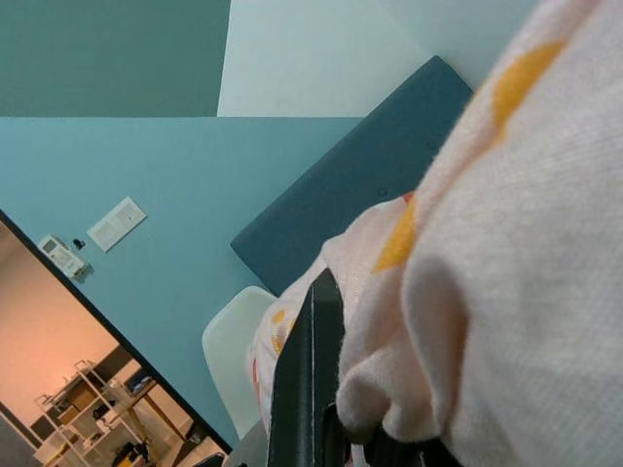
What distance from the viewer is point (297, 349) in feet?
0.267

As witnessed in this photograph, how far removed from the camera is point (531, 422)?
4.9cm

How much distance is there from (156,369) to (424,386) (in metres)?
1.136

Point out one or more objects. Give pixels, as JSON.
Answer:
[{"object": "white chair", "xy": [234, 341]}]

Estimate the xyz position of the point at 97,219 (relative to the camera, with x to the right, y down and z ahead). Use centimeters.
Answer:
(-59.1, -1.9, 109.6)

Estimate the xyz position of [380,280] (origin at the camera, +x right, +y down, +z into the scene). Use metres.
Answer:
(0.011, 0.009, 0.063)

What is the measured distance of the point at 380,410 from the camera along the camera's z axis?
0.064 metres

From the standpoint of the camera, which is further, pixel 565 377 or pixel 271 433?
pixel 271 433

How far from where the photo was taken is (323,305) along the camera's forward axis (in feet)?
0.299

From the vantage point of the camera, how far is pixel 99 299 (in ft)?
3.521

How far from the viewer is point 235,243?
3.390 feet

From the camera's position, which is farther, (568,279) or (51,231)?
(51,231)

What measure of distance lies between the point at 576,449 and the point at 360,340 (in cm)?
3.0

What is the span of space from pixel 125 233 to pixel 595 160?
118.6 centimetres

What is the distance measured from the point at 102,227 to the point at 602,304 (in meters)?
1.217

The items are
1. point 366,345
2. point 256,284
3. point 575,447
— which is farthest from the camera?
point 256,284

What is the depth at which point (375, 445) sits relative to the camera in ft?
0.211

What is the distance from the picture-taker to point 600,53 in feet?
0.137
